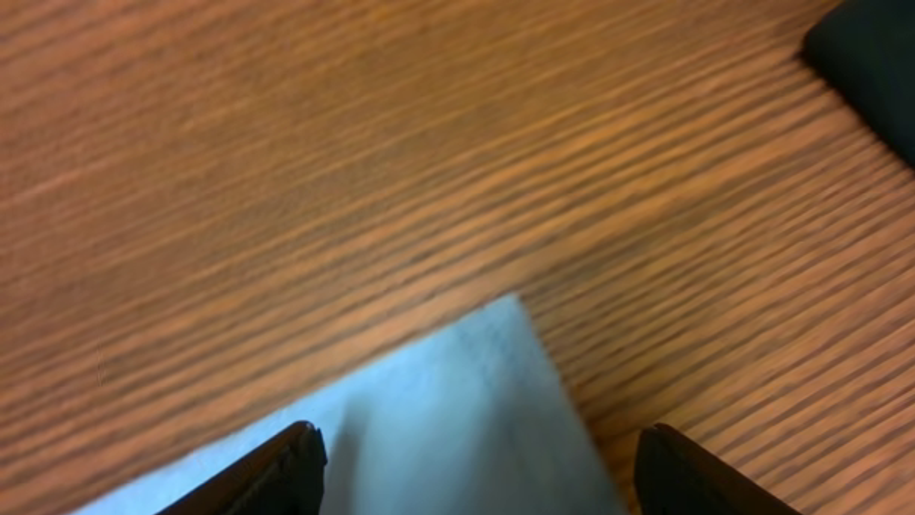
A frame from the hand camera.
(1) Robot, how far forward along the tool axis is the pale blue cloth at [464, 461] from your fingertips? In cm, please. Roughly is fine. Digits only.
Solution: 1
